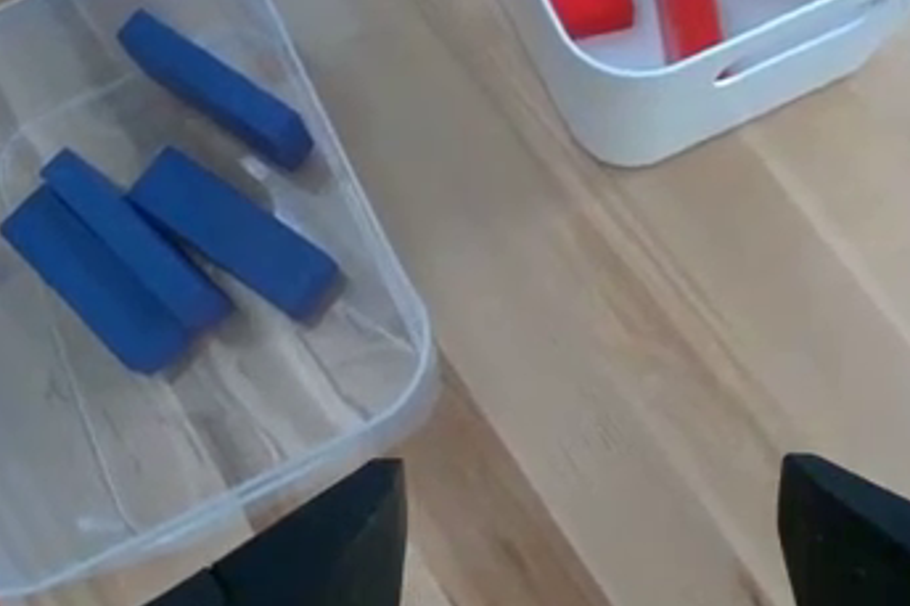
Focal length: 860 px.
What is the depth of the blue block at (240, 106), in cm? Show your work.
Physical size ≈ 8.1 cm
Opposite edges: (126, 26), (308, 154)
Apparent size = sqrt((308 - 126)^2 + (154 - 26)^2) = 223 px
Depth = focal length * physical size / apparent size = 860 * 8.1 / 223 = 31.2 cm
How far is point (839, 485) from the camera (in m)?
0.094
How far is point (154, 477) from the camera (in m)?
0.299
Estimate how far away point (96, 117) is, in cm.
33.0
